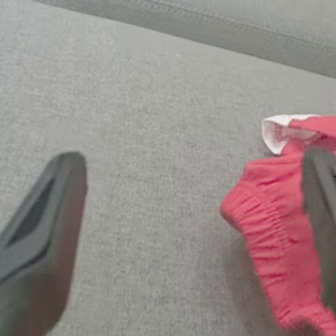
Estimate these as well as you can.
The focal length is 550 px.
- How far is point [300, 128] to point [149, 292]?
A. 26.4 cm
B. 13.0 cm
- B
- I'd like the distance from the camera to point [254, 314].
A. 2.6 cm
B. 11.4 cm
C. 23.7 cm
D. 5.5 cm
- C
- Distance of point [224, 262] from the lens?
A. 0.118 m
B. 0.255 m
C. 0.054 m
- B
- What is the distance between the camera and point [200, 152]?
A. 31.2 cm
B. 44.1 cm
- A
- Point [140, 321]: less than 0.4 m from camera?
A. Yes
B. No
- A
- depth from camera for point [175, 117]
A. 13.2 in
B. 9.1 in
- A
